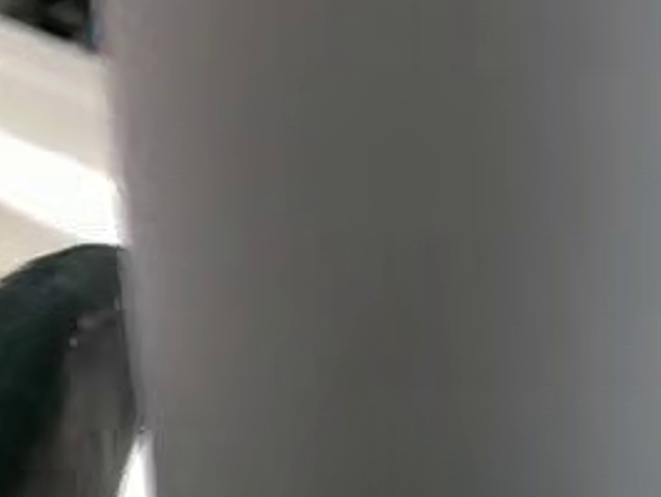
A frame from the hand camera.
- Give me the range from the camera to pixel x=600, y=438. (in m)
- 0.062 metres
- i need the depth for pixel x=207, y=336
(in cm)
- 6.7 centimetres
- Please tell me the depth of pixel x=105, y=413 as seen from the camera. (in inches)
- 3.0 inches
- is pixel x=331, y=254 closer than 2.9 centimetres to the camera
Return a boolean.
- false
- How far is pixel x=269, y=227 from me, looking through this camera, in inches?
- 2.4 inches
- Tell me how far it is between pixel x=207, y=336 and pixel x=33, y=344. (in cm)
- 1.3 centimetres
